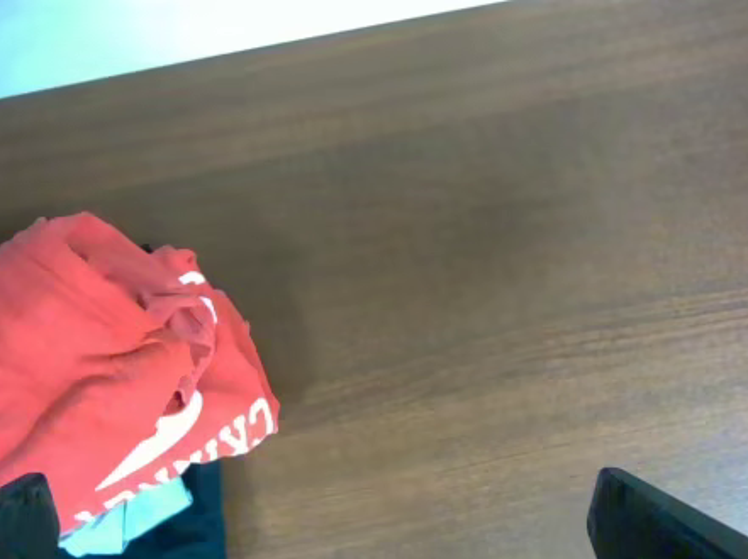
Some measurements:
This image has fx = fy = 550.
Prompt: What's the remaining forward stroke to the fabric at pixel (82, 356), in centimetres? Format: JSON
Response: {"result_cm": 24.6}

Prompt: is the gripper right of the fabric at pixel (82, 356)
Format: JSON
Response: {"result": true}

